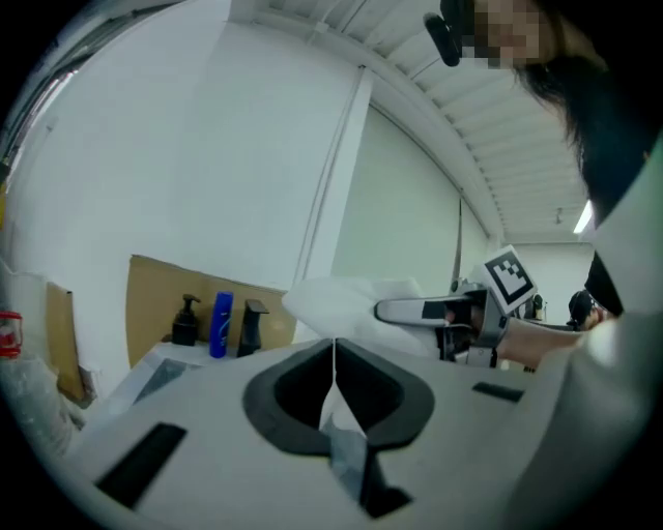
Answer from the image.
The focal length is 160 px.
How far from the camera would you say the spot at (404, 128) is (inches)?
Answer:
43.2 in
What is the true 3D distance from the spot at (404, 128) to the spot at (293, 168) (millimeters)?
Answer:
1320 mm
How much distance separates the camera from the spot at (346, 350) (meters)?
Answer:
0.088 m
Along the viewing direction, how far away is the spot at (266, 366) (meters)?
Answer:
0.067 m
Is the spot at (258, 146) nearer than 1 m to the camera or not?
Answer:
yes
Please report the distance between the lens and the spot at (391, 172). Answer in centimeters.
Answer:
101.2 cm
